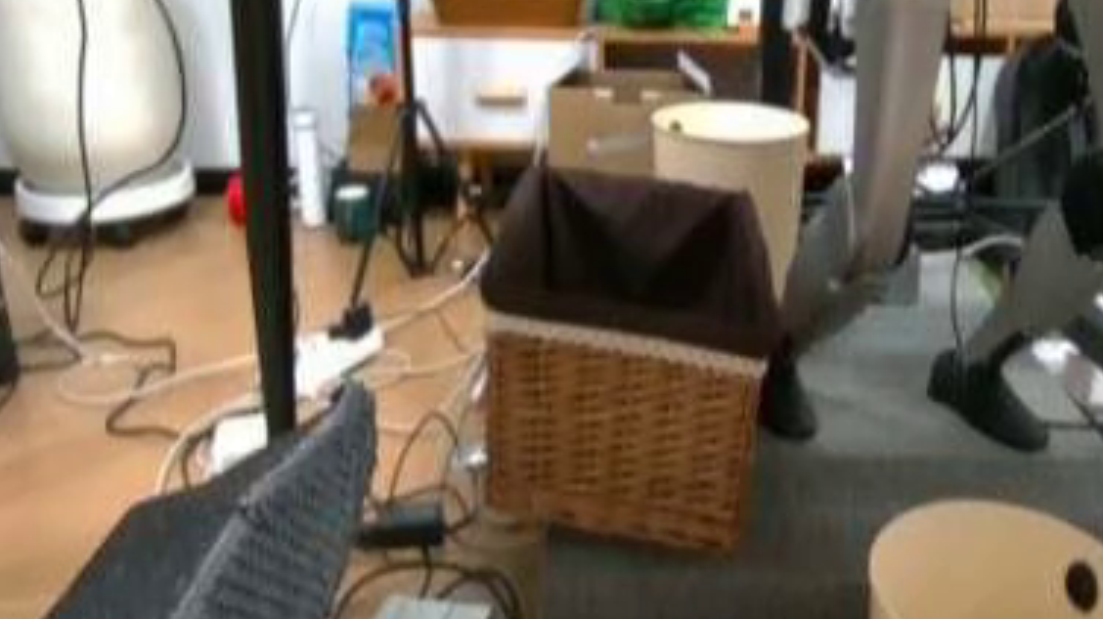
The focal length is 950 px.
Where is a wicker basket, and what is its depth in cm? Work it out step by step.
Pixel: (623, 432)
Edge pixels: (487, 413), (753, 457)
Size in pixels = sqrt((753 - 487)^2 + (457 - 413)^2) = 270 px
Actual size ≈ 29.7 cm
Distance = focal length * actual size / size in pixels = 950 * 29.7 / 270 = 104.5 cm
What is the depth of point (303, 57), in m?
2.584
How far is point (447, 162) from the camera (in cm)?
243.8
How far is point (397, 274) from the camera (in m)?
2.187
